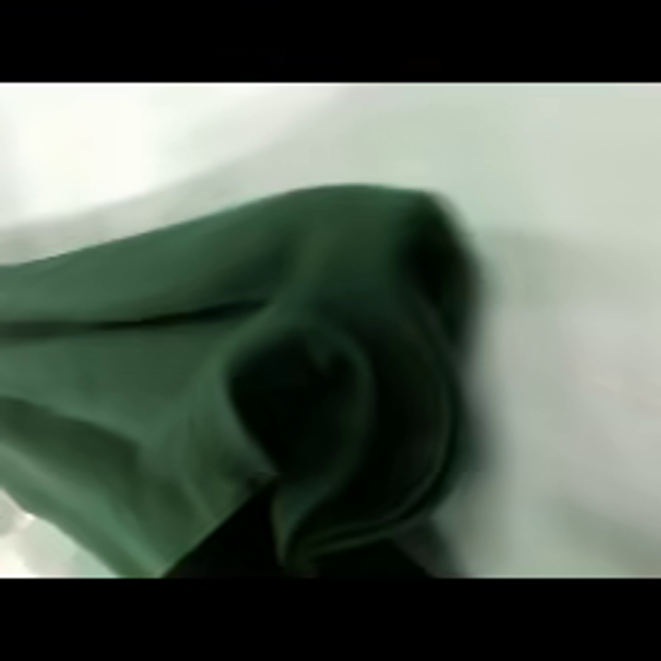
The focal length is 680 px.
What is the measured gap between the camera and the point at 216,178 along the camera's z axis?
200 mm

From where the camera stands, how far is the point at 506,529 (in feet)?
0.532

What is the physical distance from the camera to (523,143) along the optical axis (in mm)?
129

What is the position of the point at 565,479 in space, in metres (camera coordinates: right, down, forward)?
(0.060, 0.024, 0.147)

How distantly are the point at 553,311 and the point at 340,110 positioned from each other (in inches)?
2.69

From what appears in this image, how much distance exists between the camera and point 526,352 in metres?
0.143

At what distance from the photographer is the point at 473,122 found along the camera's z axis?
136 millimetres

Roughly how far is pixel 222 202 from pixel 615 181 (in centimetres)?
11.3

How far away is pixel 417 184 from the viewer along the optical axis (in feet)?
0.491

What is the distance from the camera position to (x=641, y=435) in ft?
0.429

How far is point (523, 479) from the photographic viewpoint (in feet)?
0.504

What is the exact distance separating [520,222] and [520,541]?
0.249 ft

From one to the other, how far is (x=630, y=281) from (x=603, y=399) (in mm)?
25

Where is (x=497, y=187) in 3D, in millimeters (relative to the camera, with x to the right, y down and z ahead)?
(42, -36, 135)

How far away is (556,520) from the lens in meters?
0.152

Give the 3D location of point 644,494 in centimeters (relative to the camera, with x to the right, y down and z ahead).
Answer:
(7.1, 2.5, 13.4)

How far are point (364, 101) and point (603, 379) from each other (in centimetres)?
8.0

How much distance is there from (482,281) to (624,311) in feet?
0.095
